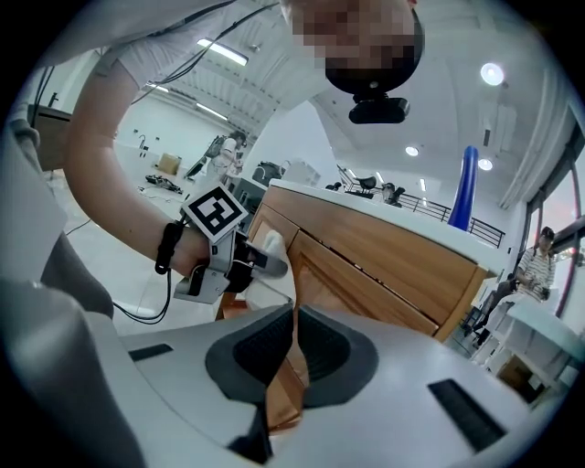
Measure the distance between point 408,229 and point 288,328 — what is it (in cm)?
17.4

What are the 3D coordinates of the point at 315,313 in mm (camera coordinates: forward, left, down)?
(86, -14, 54)

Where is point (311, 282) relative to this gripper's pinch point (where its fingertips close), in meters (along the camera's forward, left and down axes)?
(0.133, -0.035, 0.034)

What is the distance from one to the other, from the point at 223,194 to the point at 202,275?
0.375 ft

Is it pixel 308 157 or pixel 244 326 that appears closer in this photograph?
pixel 244 326

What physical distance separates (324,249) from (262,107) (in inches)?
179.49

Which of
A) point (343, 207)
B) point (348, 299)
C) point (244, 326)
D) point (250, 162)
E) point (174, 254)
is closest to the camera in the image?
point (244, 326)

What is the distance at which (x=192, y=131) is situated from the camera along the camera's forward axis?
3.511 metres

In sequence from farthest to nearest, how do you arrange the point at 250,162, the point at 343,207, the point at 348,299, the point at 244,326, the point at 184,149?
the point at 184,149, the point at 250,162, the point at 343,207, the point at 348,299, the point at 244,326

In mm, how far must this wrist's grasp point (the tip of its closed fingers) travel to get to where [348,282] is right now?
114

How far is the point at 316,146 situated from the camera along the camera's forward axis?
3675 millimetres

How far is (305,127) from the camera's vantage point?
3203mm

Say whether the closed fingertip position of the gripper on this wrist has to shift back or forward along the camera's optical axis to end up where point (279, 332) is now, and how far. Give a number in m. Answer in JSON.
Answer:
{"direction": "back", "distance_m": 0.023}

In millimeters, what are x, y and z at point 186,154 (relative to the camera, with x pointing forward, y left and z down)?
(3716, 3827, -2800)

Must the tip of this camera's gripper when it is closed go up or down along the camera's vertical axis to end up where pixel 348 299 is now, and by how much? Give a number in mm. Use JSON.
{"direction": "down", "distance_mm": 39}

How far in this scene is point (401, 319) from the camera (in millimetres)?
118

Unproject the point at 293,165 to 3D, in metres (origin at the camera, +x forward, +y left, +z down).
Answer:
(0.494, 0.007, -0.261)

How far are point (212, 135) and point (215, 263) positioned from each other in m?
5.992

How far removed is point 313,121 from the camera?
326.2 cm

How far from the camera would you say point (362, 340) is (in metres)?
0.053

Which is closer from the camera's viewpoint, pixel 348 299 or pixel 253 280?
pixel 348 299

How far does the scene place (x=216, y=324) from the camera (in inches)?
2.56

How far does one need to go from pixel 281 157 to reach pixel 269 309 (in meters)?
3.659

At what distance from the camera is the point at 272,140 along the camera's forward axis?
9.291 feet

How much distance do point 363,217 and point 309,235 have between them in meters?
0.112

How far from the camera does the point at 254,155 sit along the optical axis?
2.736m

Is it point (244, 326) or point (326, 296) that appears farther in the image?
point (326, 296)
